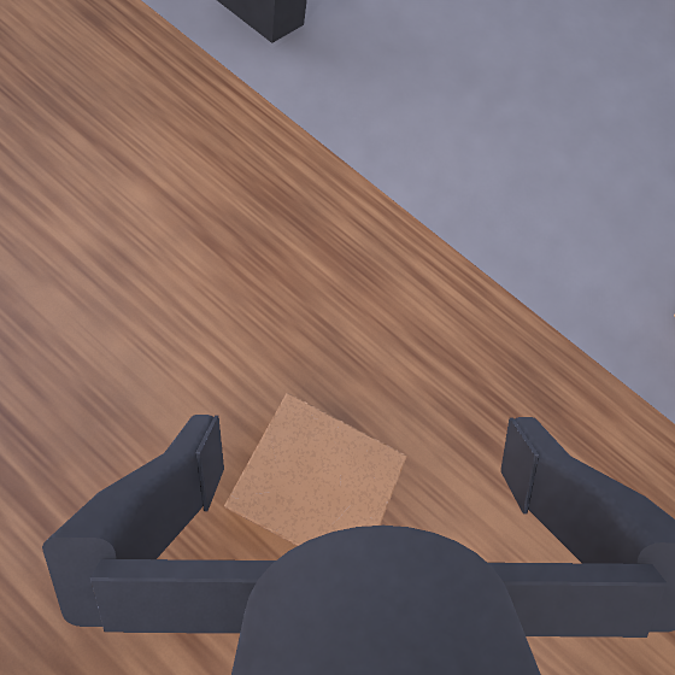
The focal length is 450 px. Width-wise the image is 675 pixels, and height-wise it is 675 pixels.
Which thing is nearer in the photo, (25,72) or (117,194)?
(117,194)

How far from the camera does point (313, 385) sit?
0.917 ft

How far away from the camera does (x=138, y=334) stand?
270 mm

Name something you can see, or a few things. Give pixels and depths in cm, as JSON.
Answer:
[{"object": "box", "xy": [315, 475], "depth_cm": 21.1}]

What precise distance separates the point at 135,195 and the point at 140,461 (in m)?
0.18

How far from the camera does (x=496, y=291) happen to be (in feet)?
1.10

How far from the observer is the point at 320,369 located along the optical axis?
284mm

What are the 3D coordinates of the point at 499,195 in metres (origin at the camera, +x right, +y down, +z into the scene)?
(0.504, -0.440, 1.383)

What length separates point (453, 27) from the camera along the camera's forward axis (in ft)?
5.48

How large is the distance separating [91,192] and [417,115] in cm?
137.6

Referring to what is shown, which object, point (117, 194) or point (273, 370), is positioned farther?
point (117, 194)

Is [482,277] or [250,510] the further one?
[482,277]

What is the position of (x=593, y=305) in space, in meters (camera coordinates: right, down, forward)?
(0.742, -0.093, 1.290)

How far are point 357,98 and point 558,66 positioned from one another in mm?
875

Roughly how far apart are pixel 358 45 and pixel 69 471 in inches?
66.47

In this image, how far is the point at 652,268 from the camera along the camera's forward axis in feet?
4.58

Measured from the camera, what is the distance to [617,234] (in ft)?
4.66

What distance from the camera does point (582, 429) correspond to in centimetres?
30.5
